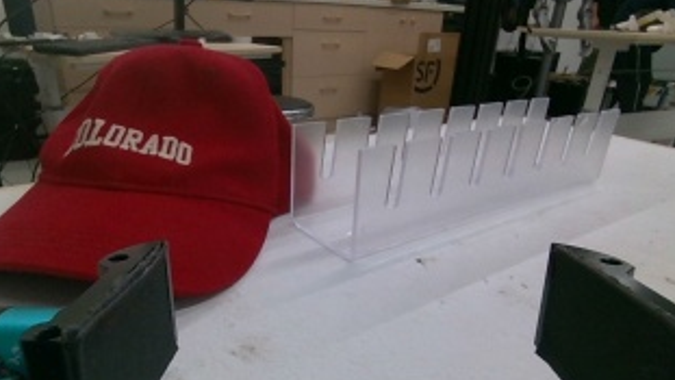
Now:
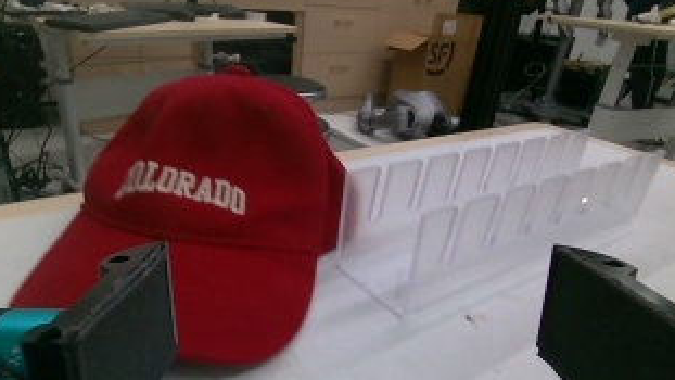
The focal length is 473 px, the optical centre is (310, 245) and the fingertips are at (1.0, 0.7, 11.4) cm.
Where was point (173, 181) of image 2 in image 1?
[120, 137]
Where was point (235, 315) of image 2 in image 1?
[175, 253]
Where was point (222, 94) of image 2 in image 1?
[171, 59]
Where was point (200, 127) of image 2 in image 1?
[148, 87]
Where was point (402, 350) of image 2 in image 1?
[347, 287]
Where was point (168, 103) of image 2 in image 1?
[117, 68]
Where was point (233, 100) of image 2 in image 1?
[181, 64]
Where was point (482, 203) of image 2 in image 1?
[424, 145]
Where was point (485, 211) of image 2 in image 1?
[428, 156]
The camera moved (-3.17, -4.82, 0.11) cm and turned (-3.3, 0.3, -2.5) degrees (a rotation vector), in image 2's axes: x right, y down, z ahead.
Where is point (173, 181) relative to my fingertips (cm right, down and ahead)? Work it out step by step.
Same point in image 1: (120, 137)
Lens distortion: small
With the camera's turn undone = (120, 137) rotated by (3.3, -0.3, 2.5) degrees = (120, 99)
Shift in y = 99 - 181 = -82 px
Pixels from centre = 99 - 245 = -146 px
Depth = (focal length × move down - pixels from centre × move ahead) / shift = (473 × (-4.82) - (-146) × 0.11) / (-82) = (-2279.86 - (-16.06)) / (-82) = -2263.8 / (-82) = 27.6 cm
Right of the camera = (x - centre x) × depth / focal length = (173 - 310) × 27.6 / 473 = -8.0 cm
Down from the camera = (y - centre y) × depth / focal length = (181 - 245) × 27.6 / 473 = -3.7 cm
From the fingertips = (right, down, depth) - fingertips = (-8.0, -3.7, 27.6) - (1.0, 0.7, 11.4) = (-9.0, -4.4, 16.2) cm
Between the fingers? no
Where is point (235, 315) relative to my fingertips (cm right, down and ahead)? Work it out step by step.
Same point in image 1: (175, 253)
Lens distortion: small
With the camera's turn undone = (175, 253) rotated by (3.3, -0.3, 2.5) degrees = (173, 220)
Shift in y = 220 - 315 = -95 px
Pixels from centre = 220 - 245 = -25 px
Depth = (focal length × move down - pixels from centre × move ahead) / shift = (473 × (-4.82) - (-25) × 0.11) / (-95) = (-2279.86 - (-2.75)) / (-95) = -2277.11 / (-95) = 24.0 cm
Right of the camera = (x - centre x) × depth / focal length = (235 - 310) × 24.0 / 473 = -3.8 cm
Down from the camera = (y - centre y) × depth / focal length = (315 - 245) × 24.0 / 473 = 3.6 cm
From the fingertips = (right, down, depth) - fingertips = (-3.8, 3.6, 24.0) - (1.0, 0.7, 11.4) = (-4.8, 2.9, 12.6) cm
Between the fingers? no
